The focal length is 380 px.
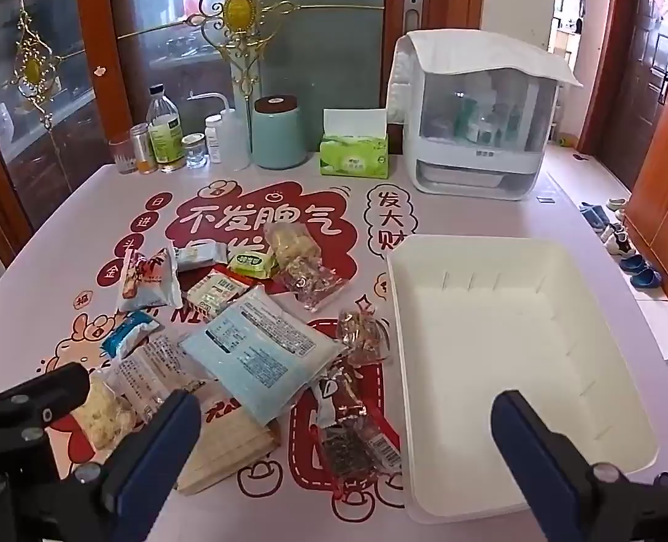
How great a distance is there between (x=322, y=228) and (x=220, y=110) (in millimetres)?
394

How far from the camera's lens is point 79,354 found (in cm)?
41.1

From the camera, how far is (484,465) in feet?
1.02

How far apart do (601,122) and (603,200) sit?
0.96 m

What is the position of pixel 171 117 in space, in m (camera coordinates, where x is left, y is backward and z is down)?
(0.348, -0.705, -0.331)

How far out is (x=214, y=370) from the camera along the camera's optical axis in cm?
37.6

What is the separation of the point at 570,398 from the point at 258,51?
0.81 meters

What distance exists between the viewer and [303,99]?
2.485 ft

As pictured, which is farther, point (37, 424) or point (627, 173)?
point (627, 173)

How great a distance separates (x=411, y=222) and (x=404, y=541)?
468 mm

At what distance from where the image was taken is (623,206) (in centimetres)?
193.5

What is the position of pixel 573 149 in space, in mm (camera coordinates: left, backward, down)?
(-2065, -2670, -1083)

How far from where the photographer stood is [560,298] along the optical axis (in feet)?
1.40

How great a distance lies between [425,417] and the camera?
35.5 cm

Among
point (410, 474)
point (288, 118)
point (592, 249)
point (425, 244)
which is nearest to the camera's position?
point (410, 474)

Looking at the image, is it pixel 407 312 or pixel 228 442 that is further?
pixel 407 312

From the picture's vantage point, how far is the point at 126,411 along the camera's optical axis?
33.7cm

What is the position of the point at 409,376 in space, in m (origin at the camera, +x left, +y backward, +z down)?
(-0.082, -0.391, 0.115)

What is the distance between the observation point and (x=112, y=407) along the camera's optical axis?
1.091 feet

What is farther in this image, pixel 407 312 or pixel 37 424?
pixel 407 312

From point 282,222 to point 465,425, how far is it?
378 mm

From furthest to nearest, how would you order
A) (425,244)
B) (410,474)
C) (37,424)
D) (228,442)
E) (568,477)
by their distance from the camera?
(425,244), (228,442), (410,474), (37,424), (568,477)

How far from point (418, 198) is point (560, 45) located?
2927mm
